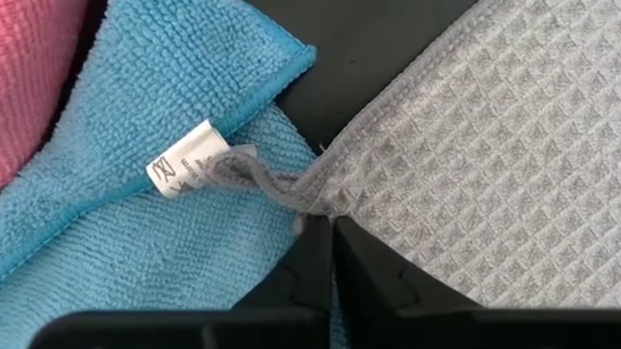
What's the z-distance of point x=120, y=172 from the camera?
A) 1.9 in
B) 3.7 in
B)
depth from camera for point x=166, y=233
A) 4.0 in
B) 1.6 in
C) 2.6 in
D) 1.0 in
A)
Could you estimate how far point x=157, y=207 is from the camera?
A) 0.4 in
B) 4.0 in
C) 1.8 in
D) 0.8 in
B)
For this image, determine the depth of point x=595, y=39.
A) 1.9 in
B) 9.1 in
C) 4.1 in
C)
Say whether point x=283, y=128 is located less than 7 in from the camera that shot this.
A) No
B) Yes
B)
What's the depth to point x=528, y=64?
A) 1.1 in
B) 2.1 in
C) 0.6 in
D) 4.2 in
D)
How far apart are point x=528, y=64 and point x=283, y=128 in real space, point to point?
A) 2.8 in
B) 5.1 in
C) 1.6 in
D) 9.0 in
A)
